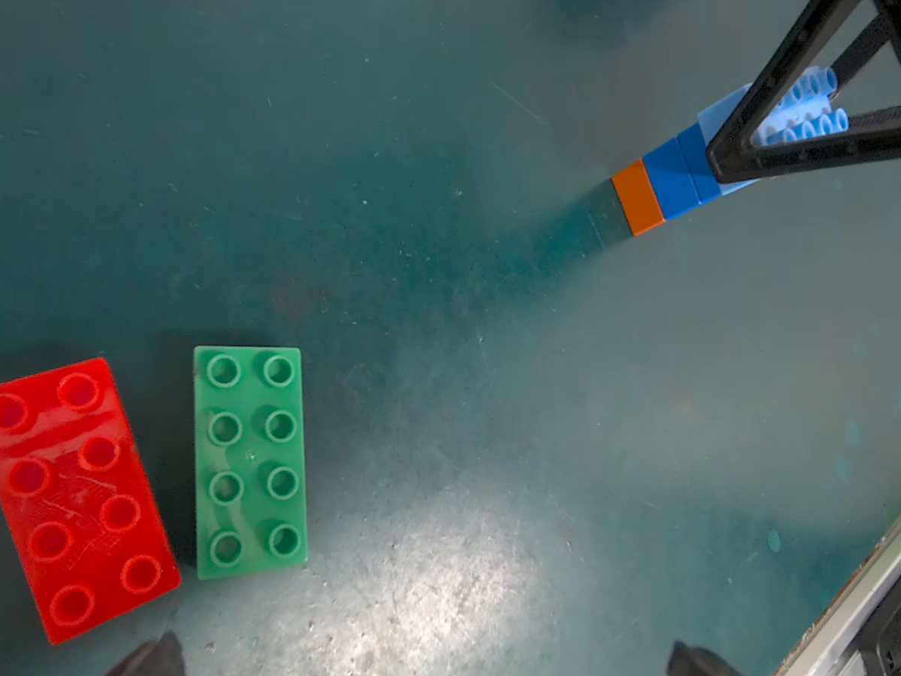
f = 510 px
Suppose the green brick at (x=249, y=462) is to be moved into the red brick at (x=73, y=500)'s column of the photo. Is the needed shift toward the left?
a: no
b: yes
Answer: b
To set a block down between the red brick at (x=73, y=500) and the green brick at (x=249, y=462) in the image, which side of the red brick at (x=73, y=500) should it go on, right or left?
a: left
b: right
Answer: b
